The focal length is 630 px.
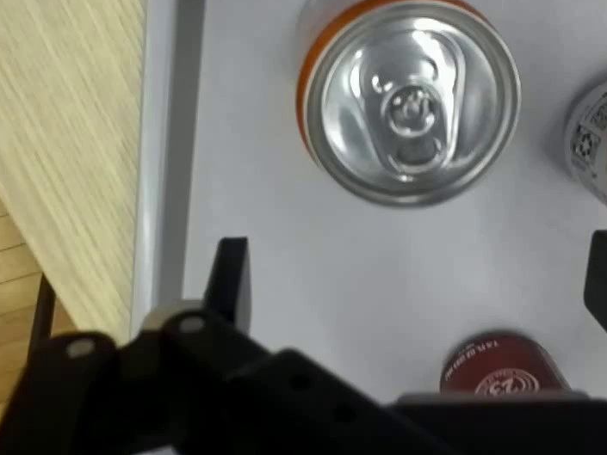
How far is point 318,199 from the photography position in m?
0.276

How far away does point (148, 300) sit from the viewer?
0.279 metres

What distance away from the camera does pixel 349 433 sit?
81 millimetres

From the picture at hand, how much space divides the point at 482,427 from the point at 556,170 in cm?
20.8

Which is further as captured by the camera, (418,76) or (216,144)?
(216,144)

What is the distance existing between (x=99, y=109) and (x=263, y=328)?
0.126 m

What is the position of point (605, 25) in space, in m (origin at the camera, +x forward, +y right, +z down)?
(0.246, 0.120, -0.081)

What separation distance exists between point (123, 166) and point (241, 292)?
0.519 ft

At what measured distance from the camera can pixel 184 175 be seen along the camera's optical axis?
0.267 m

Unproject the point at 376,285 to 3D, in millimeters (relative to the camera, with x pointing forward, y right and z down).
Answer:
(295, 34, 27)

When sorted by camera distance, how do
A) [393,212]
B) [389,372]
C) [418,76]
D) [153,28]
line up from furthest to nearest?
[389,372]
[393,212]
[153,28]
[418,76]

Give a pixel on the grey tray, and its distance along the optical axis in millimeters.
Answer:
(304, 255), 288 millimeters

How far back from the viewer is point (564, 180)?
0.900ft

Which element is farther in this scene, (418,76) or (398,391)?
(398,391)

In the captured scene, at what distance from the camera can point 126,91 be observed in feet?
0.845

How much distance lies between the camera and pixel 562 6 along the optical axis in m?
0.243

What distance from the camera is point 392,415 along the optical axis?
0.083m

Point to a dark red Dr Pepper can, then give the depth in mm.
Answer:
(502, 367), 280 mm

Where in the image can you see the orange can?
[411, 105]
